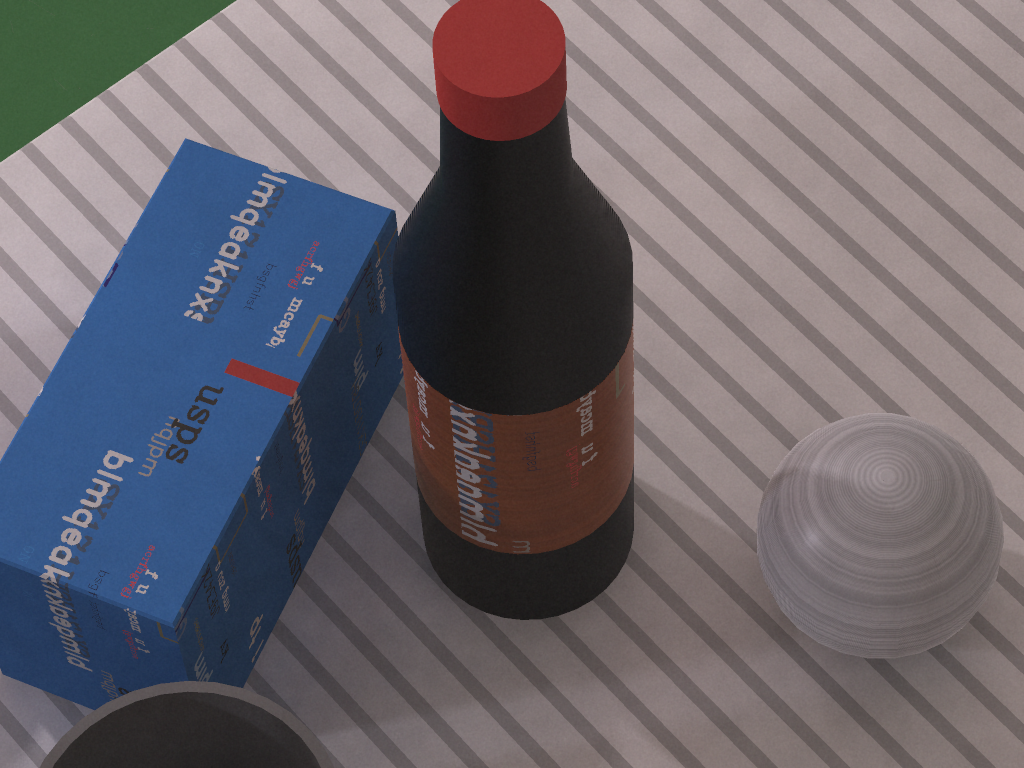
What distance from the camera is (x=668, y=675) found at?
92.8 cm

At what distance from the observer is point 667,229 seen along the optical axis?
1002mm

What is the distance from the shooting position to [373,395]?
3.133 ft

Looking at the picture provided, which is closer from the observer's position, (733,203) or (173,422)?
(173,422)

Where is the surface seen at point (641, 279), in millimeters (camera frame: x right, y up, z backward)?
(38, 31, -993)

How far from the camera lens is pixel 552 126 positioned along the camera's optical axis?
76.7 cm

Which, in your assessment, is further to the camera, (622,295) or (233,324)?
(233,324)

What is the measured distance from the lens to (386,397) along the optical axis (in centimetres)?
96.9

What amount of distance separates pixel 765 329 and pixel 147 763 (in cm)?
23.3

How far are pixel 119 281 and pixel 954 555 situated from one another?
235mm

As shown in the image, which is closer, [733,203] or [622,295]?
[622,295]

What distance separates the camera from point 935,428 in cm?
90.3

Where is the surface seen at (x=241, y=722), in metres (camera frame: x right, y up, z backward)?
(-0.069, -0.086, -0.852)

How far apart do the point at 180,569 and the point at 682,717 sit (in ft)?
0.499

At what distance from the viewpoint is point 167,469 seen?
34.41 inches

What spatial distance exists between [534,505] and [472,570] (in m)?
0.048

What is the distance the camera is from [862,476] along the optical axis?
882 mm
